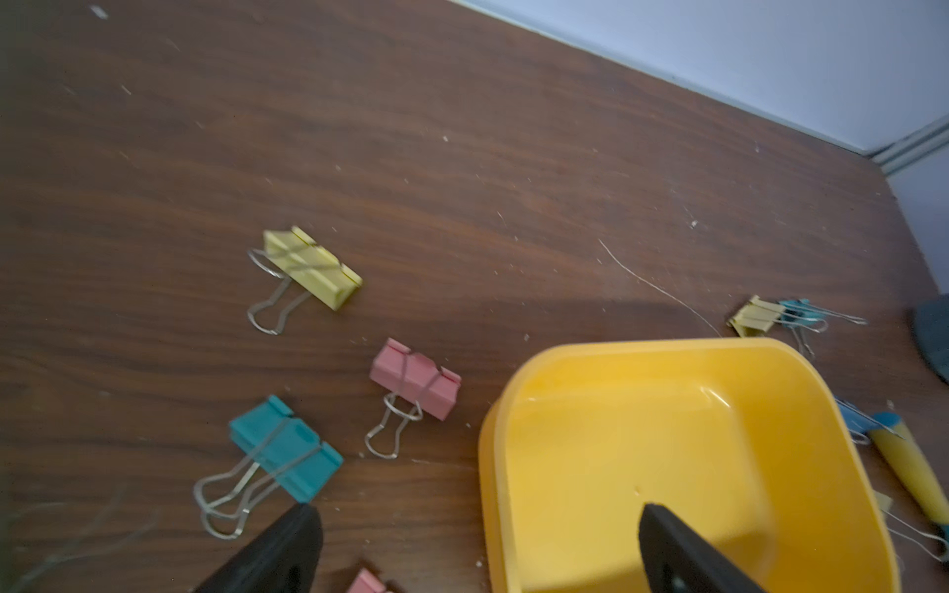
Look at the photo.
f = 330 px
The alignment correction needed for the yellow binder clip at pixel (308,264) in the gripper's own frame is 101 millimeters left and 25 millimeters up.
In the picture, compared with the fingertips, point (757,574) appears lower.
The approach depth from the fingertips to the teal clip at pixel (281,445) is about 62 millimeters.
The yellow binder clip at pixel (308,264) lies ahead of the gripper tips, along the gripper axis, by 130 millimeters.
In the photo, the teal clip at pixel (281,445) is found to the left of the gripper.
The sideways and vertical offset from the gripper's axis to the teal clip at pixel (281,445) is 98 millimeters left and 42 millimeters down.
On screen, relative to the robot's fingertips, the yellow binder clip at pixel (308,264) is higher.
